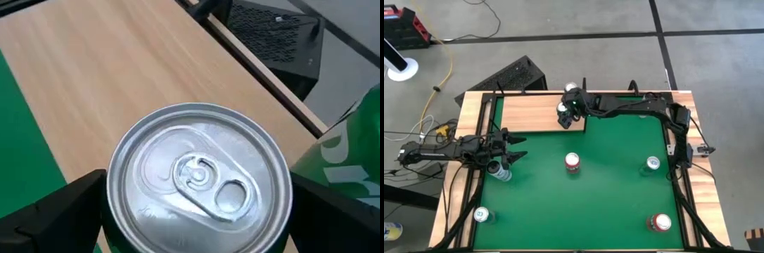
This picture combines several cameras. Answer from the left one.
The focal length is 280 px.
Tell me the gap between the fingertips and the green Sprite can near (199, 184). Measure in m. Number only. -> 0.024
